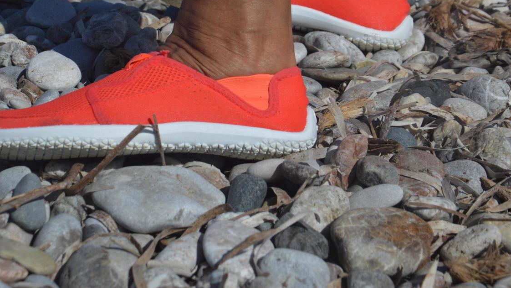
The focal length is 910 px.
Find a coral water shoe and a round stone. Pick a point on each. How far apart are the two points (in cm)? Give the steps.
Coral water shoe: at (175, 110), depth ≈ 68.4 cm
Round stone: at (155, 196), depth ≈ 63.3 cm
Gap in the image plane ≈ 5.8 cm
Depth gap = 68.4 - 63.3 = 5.1 cm
Total distance = √(gap in the image plane² + depth gap²) = √(5.8² + 5.1²) = 7.7 cm
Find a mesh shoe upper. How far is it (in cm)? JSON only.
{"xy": [162, 100], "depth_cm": 68.6}
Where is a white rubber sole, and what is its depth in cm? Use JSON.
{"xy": [142, 141], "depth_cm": 67.2}
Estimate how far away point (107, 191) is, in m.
0.638
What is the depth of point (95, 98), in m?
0.677
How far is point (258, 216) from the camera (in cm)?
63.0
